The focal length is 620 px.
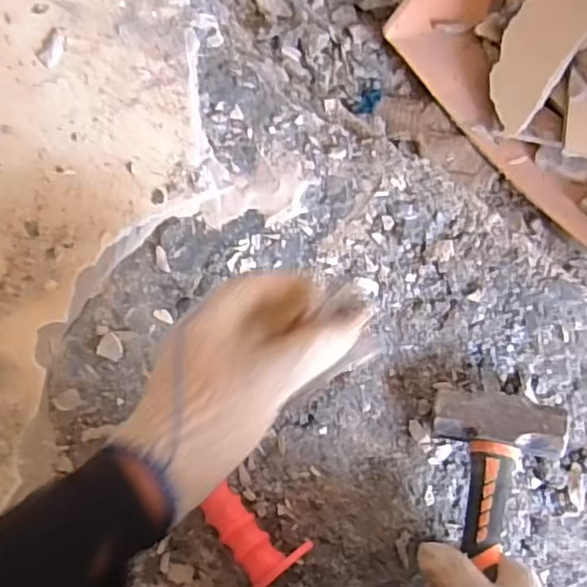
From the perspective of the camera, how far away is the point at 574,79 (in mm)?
624

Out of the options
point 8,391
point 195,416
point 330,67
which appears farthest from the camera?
point 330,67

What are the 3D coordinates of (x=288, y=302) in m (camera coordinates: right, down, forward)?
(-0.003, 0.007, 0.390)

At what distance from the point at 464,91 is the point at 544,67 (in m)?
0.079

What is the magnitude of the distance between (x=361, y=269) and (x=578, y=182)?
26.3 centimetres

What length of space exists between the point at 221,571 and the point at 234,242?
281 millimetres

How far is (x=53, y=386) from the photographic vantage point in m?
0.519

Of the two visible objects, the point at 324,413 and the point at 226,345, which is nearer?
the point at 226,345

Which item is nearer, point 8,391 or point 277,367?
point 277,367

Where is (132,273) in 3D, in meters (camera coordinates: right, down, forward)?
(-0.138, -0.015, 0.537)

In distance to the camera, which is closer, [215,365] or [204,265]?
[215,365]

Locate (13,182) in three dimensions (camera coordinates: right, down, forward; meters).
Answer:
(-0.237, -0.091, 0.539)

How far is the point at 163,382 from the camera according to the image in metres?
0.330

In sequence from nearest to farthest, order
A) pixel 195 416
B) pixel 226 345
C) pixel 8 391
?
1. pixel 195 416
2. pixel 226 345
3. pixel 8 391

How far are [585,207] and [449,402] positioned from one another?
0.266 m

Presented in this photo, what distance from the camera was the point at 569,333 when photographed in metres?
0.538

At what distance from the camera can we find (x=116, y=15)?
22.12 inches

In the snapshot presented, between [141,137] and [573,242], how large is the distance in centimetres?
42.9

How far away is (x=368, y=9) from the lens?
68.0cm

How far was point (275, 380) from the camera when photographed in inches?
12.97

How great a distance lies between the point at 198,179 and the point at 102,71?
125 millimetres

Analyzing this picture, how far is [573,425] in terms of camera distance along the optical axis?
530 mm

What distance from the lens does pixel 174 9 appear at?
1.847 ft
